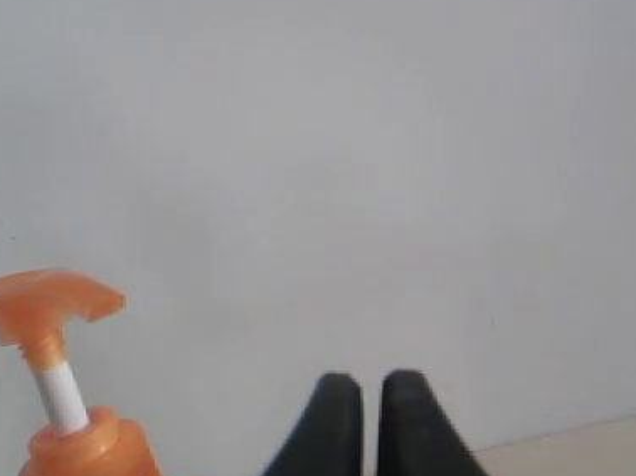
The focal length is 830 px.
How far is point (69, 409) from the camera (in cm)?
22.6
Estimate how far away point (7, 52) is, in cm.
57.8
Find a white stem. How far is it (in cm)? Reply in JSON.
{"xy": [59, 387], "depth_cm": 22.5}
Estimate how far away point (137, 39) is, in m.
0.569
